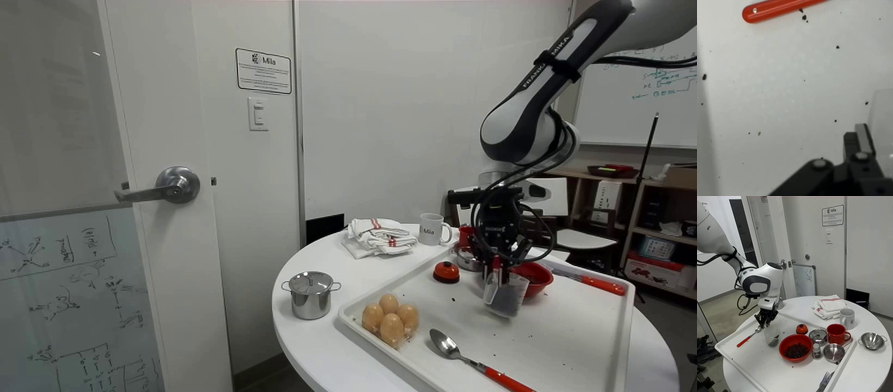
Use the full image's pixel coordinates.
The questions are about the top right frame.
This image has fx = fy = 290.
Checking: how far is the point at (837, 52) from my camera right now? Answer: Approximately 27.3 centimetres.
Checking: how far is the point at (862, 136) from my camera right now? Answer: Approximately 14.7 centimetres.
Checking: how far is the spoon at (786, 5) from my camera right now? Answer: Approximately 28.1 centimetres.
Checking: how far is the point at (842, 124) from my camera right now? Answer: Approximately 27.2 centimetres.
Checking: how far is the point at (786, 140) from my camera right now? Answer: Approximately 29.4 centimetres.
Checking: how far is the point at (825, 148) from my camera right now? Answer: Approximately 27.9 centimetres.
